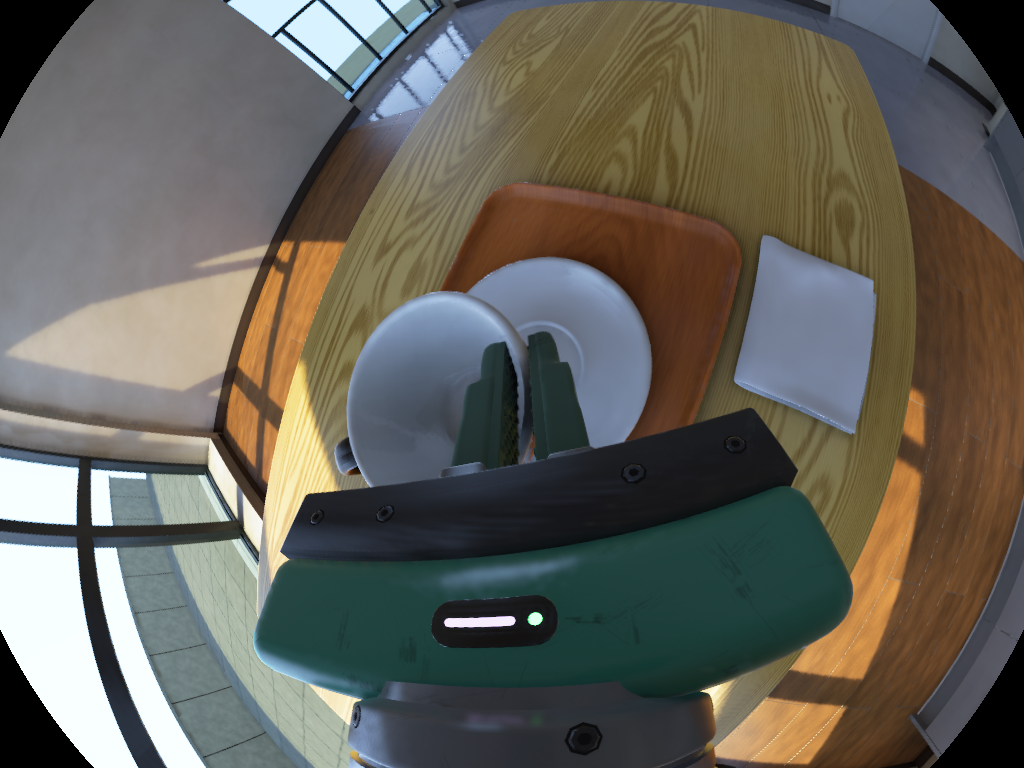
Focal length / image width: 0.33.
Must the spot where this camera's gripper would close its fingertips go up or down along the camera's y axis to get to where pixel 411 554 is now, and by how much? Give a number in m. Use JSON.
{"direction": "down", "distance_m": 0.043}

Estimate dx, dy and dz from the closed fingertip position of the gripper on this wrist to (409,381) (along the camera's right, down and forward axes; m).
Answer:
(-0.065, 0.011, 0.043)

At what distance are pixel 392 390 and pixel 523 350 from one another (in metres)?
0.094

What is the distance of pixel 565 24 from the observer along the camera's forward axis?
311mm

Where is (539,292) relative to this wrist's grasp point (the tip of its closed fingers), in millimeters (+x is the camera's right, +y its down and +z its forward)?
(16, -55, 93)

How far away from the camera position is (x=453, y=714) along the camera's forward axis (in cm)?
2.6

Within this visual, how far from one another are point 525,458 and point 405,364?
0.319 feet

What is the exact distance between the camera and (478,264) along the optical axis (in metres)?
0.282

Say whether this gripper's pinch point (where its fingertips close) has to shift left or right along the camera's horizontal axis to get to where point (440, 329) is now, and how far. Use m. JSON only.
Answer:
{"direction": "left", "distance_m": 0.043}

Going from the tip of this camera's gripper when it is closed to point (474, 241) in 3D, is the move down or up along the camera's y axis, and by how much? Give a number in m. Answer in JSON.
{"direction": "up", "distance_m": 0.114}

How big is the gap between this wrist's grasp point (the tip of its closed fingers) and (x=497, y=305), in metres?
0.115

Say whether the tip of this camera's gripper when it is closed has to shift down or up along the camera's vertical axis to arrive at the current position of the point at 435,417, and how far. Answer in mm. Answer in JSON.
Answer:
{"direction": "down", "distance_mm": 33}

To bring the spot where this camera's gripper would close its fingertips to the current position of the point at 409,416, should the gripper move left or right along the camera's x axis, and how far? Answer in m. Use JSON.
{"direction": "left", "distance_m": 0.065}

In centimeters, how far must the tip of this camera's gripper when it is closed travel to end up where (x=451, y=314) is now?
4.4

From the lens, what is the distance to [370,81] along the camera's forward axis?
1874 millimetres

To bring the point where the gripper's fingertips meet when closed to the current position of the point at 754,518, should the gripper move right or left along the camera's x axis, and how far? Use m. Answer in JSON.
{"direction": "right", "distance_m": 0.033}

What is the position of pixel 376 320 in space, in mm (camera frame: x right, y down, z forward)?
(-139, -65, 327)

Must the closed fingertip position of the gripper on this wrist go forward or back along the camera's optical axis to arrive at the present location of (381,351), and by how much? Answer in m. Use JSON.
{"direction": "forward", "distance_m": 0.021}

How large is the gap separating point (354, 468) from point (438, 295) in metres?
0.116

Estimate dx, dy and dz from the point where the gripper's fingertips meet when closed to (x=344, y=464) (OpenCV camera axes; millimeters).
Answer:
(-97, 56, 17)
